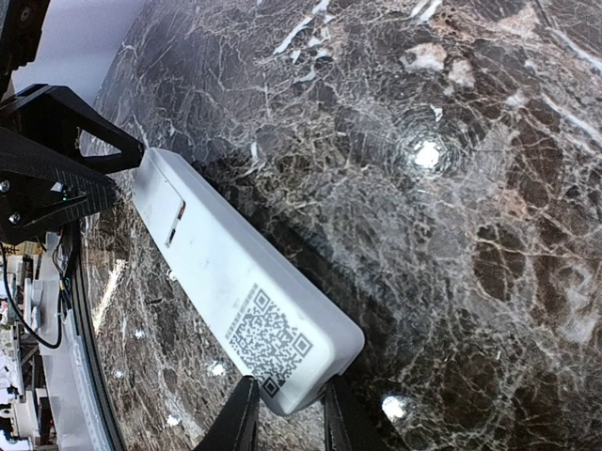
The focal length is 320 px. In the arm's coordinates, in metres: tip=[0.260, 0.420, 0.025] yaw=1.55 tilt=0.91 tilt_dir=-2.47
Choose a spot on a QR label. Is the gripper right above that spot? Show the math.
QR label: at (268, 343)
Spot straight below the gripper: (293, 389)
Offset right in the image ≈ -0.003 m
Offset up in the image ≈ 0.016 m
Image right, in the arm's axes = (cos(yaw), sin(yaw)) = (cos(1.55), sin(1.55)) = (0.021, 1.000)
Image up, in the arm's axes = (-sin(yaw), cos(yaw)) = (-1.000, 0.021)
Move = offset right × image right + offset up × image up = -0.003 × (0.021, 1.000) + 0.016 × (-1.000, 0.021) = (-0.016, -0.003) m
New position = tip + move = (0.260, 0.420) + (-0.016, -0.003) = (0.244, 0.417) m
Length of the move = √((-0.016)² + (-0.003)²) = 0.016 m
Lined up (within 0.02 m)? 0.016 < 0.02, so yes
